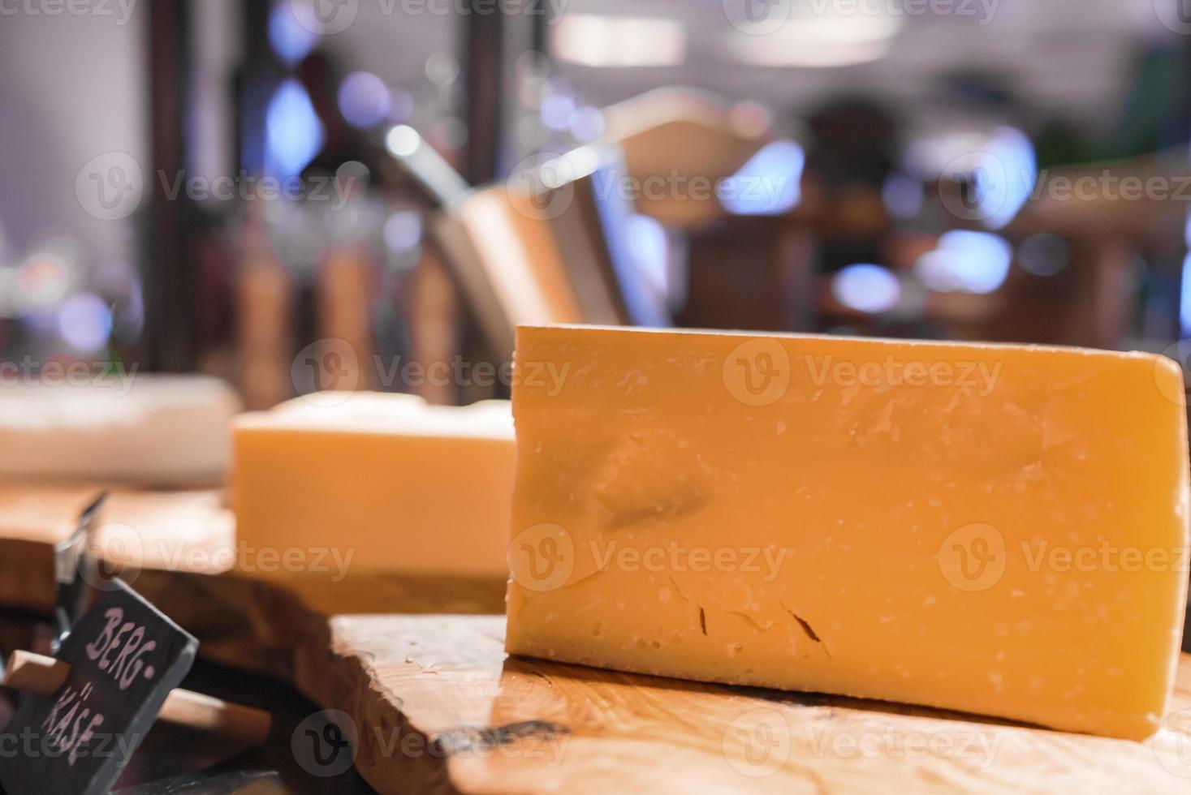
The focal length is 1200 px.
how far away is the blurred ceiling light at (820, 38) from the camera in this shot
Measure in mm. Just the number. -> 4124
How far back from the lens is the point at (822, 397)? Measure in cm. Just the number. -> 113.3
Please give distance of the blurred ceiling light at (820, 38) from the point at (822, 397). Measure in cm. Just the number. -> 328.3
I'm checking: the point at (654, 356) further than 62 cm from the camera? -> yes
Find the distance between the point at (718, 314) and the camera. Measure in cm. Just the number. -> 233.7
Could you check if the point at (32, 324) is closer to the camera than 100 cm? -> no
